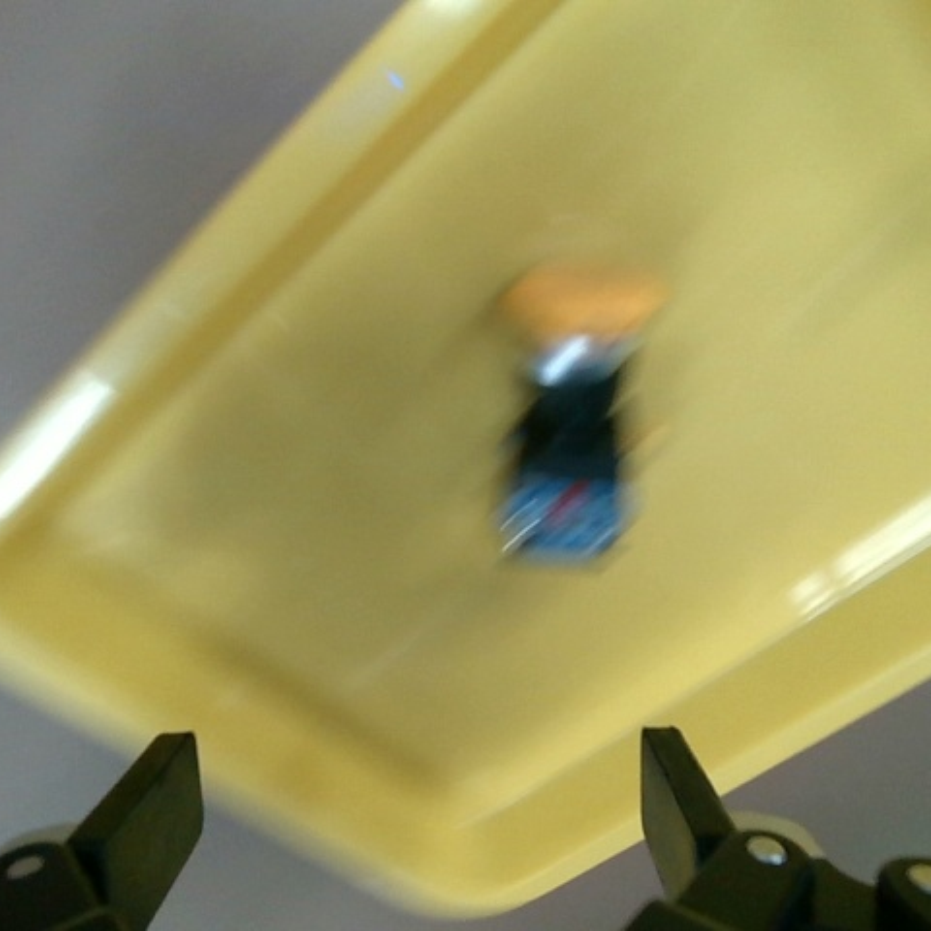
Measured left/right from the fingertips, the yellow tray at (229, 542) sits 6.7 centimetres left.
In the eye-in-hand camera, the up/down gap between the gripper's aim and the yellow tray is 2.6 centimetres up.
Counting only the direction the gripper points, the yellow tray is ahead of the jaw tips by 8.7 centimetres.
